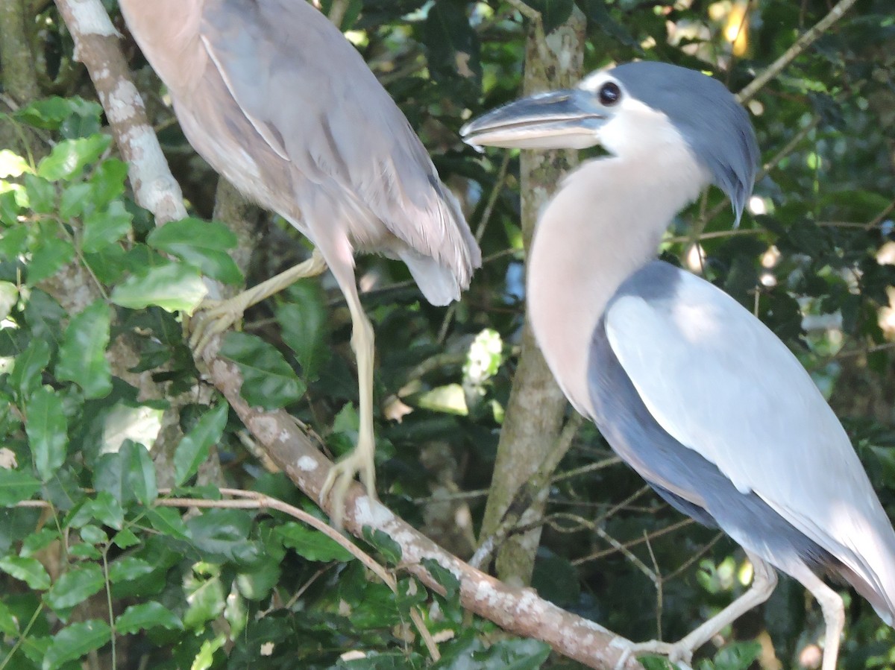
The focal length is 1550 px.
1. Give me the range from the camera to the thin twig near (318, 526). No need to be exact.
69 cm.
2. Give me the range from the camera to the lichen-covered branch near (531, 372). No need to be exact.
99 cm.
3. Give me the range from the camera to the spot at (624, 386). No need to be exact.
83 cm.
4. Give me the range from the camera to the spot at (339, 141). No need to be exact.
89 cm.
